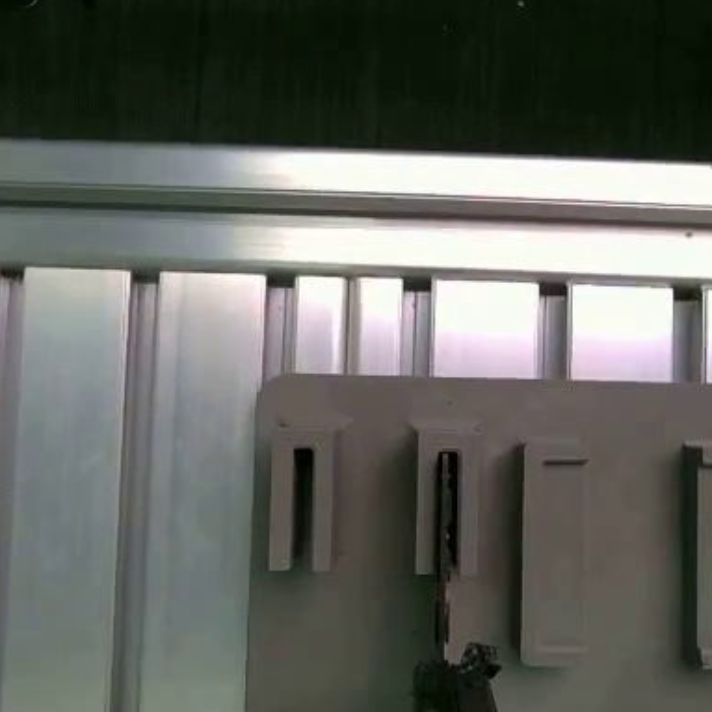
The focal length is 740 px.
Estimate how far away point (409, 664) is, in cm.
20.1
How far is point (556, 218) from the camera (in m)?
0.216
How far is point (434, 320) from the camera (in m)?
0.213
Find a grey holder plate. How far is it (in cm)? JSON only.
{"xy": [709, 575], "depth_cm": 19.5}
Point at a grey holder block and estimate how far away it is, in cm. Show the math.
Pixel: (556, 469)
Edges: (552, 666), (557, 441)
Size in the image = sqrt((557 - 552)**2 + (666 - 441)**2) = 225 px
Physical size ~ 5.8 cm
Distance from the camera = focal length * physical size / size in the image = 740 * 5.8 / 225 = 19.1 cm
